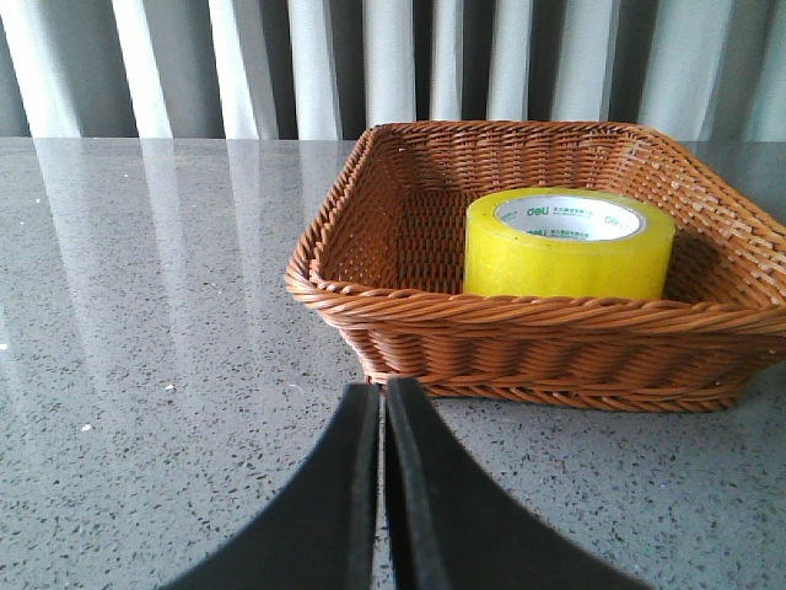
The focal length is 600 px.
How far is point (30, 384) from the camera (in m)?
0.311
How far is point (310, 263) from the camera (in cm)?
28.3
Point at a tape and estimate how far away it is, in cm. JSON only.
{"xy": [544, 240], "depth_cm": 30.8}
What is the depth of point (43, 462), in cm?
26.1
